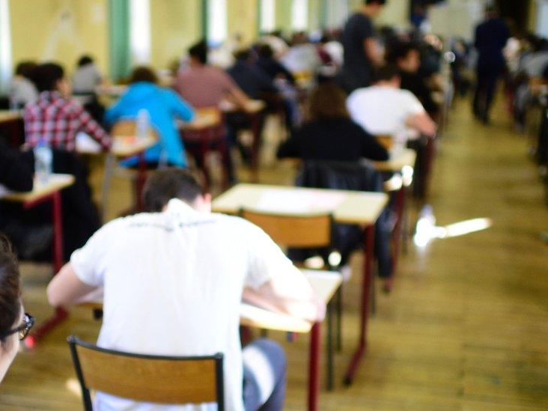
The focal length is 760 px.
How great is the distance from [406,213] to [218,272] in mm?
3751

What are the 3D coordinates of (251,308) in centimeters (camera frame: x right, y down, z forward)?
(-7, 32, 233)

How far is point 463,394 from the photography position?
3285mm

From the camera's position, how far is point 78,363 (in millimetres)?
1853

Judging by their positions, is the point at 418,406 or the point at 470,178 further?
the point at 470,178

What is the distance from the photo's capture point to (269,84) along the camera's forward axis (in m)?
8.38

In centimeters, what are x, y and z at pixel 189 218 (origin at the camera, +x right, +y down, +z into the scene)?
(-23, 4, 202)

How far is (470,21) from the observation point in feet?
38.6

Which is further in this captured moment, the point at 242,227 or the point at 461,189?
the point at 461,189

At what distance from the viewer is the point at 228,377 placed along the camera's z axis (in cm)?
196

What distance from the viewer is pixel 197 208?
231 cm

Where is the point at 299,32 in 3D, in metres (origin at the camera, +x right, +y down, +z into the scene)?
(0.42, -2.92, 12.78)

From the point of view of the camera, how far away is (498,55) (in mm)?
11170

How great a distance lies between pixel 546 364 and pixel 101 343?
2370mm

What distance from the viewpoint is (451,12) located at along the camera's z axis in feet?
38.0

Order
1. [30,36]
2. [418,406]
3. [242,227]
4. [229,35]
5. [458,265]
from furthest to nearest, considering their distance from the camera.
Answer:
[229,35] > [30,36] > [458,265] > [418,406] > [242,227]

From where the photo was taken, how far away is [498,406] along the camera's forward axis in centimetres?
319

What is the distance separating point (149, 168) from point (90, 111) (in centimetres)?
182

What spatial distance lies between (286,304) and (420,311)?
7.06ft

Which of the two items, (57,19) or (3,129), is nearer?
(3,129)

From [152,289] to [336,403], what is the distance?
1.53 meters

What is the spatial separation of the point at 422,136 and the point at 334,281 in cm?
356

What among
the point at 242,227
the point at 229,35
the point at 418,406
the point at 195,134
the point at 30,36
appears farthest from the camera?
the point at 229,35
